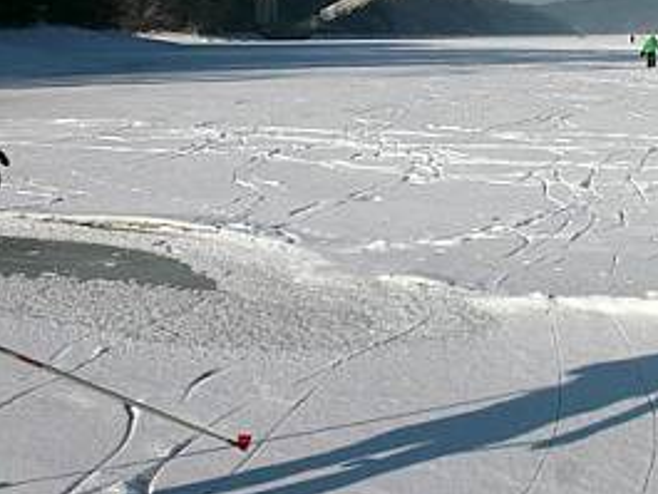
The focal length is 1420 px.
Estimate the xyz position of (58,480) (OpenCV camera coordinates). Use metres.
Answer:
(-0.85, 0.75, 4.66)

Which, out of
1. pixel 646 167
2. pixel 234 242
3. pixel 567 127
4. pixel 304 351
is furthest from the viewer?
pixel 567 127

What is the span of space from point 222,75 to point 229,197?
21.8 metres

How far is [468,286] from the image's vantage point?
7818 mm

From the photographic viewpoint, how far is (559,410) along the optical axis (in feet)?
17.7

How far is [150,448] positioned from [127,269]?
3.68 m

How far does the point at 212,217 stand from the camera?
10.5m

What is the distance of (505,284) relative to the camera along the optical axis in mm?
7854

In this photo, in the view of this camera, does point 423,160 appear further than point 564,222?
Yes

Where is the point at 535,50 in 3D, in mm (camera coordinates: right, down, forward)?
(8571, -8174, 58562)

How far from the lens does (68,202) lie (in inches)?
450

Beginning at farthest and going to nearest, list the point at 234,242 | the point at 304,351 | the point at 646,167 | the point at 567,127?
the point at 567,127 > the point at 646,167 > the point at 234,242 > the point at 304,351

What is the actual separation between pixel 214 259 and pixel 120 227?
1493 mm

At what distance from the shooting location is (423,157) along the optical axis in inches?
576

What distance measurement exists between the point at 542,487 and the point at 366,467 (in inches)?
24.2

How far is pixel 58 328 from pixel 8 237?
3177 millimetres

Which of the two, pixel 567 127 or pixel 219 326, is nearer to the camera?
pixel 219 326

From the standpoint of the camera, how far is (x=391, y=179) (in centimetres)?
1278

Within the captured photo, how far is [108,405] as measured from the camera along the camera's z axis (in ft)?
18.1

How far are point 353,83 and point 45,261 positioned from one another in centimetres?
2109

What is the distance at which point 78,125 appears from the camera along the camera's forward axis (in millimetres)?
18358

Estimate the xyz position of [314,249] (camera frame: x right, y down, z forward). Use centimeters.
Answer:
(-9, 2, 916)

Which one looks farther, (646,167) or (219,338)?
(646,167)
